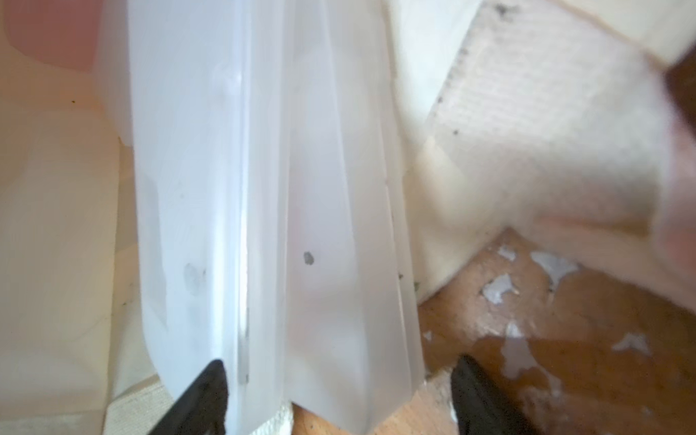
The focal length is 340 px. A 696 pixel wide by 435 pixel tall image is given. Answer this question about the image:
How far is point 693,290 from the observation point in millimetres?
65

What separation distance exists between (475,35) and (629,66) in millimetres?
29

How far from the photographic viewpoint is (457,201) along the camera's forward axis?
95 millimetres

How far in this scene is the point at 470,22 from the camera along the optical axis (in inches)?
2.84

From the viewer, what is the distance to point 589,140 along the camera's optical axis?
0.229ft

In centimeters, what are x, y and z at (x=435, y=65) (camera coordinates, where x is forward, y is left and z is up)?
(8.2, -2.2, 3.5)

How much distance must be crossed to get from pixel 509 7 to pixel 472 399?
0.08 meters

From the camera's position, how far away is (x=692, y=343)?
6.6 cm

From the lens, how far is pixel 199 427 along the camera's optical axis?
7.4cm

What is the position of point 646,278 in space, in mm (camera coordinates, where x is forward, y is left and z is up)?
(70, -59, -11)

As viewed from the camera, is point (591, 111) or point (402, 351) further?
point (402, 351)

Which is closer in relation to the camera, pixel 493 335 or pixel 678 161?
pixel 678 161

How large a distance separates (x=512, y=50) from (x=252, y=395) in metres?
0.10

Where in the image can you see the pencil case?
(277, 200)

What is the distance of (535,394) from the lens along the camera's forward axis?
0.285 feet

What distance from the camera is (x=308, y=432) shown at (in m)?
0.15

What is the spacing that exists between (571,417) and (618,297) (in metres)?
0.03

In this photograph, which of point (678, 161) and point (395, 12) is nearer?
point (678, 161)
